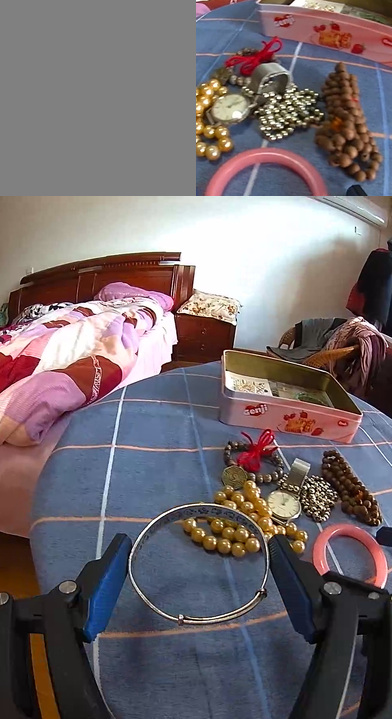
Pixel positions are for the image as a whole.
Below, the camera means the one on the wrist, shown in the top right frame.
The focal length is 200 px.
(1) What's the distance from my viewpoint to the open pink tin at pixel x=340, y=34? (in centimeters) Answer in a sentence.
Solution: The open pink tin at pixel x=340, y=34 lies at roughly 21 cm from the camera.
(2) What's the distance from my viewpoint to the watch at pixel x=230, y=110? (in centimeters) Answer in a sentence.
Solution: The watch at pixel x=230, y=110 lies at roughly 15 cm from the camera.
(3) What's the distance from my viewpoint to the spot at pixel x=375, y=126? (in centimeters) Answer in a sentence.
Solution: The spot at pixel x=375, y=126 lies at roughly 15 cm from the camera.
(4) What's the distance from my viewpoint to the spot at pixel x=349, y=132? (in centimeters) Answer in a sentence.
Solution: The spot at pixel x=349, y=132 lies at roughly 11 cm from the camera.
(5) What's the distance from my viewpoint to the spot at pixel x=295, y=112? (in centimeters) Answer in a sentence.
Solution: The spot at pixel x=295, y=112 lies at roughly 15 cm from the camera.
